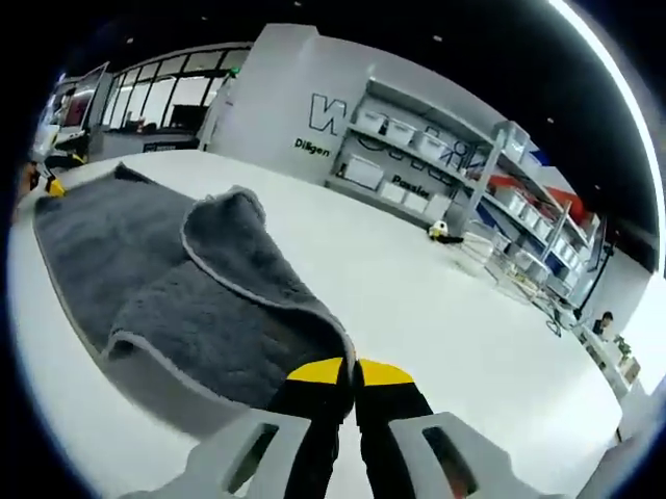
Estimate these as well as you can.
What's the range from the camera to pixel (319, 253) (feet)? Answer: roughly 1.3ft
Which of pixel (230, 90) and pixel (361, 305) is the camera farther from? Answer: pixel (230, 90)
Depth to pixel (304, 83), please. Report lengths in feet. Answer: roughly 6.7ft
